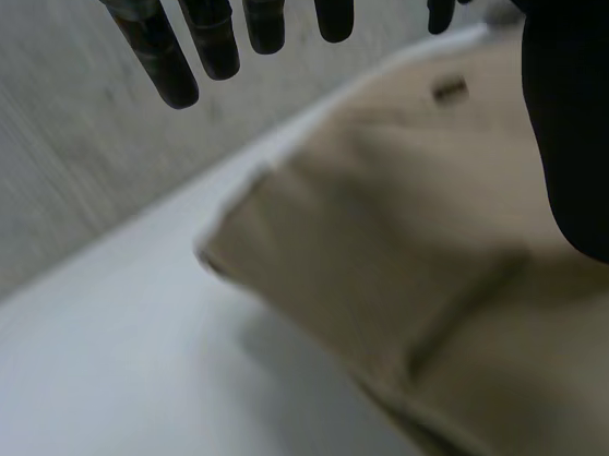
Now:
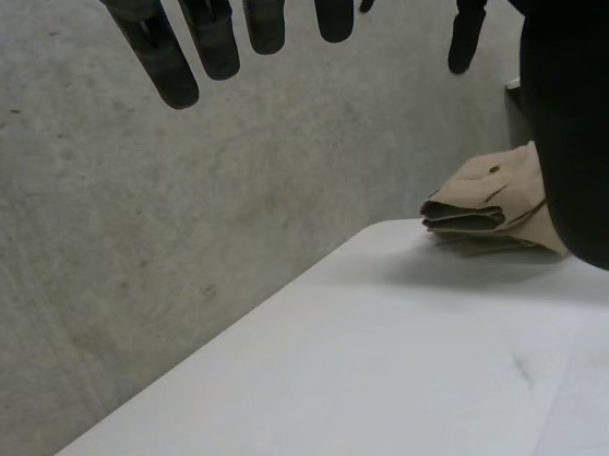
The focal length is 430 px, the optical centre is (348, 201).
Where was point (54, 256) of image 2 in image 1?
[10, 49]
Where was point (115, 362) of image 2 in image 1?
[109, 180]
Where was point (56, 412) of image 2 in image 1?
[50, 226]
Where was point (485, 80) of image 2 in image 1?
out of view
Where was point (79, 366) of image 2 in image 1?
[67, 179]
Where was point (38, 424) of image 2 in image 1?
[33, 237]
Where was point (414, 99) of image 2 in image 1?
out of view
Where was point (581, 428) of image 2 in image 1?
out of view
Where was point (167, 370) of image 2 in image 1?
[172, 193]
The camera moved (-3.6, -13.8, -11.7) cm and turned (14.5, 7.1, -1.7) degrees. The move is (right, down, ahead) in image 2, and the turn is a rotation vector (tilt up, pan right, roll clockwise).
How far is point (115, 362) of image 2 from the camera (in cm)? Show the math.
In image 1: (109, 180)
Lens distortion: small
Corrected for the turn = (109, 180) rotated by (-14.5, -7.1, 1.7) degrees = (27, 284)
Disparity in x = 27 - 115 = -88 px
Pixels from centre = 27 - 348 = -321 px
Depth = (focal length * move right - pixels from centre * move ahead) / disparity = (430 * (-3.6) - (-321) * (-11.7)) / (-88) = (-1548 - 3755.7) / (-88) = -5303.7 / (-88) = 60.3 cm
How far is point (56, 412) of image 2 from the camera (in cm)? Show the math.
In image 1: (50, 226)
Lens distortion: small
Corrected for the turn = (50, 226) rotated by (-14.5, -7.1, 1.7) degrees = (-57, 337)
Disparity in x = -57 - 56 = -113 px
Pixels from centre = -57 - 348 = -405 px
Depth = (focal length * move right - pixels from centre * move ahead) / disparity = (430 * (-3.6) - (-405) * (-11.7)) / (-113) = (-1548 - 4738.5) / (-113) = -6286.5 / (-113) = 55.6 cm
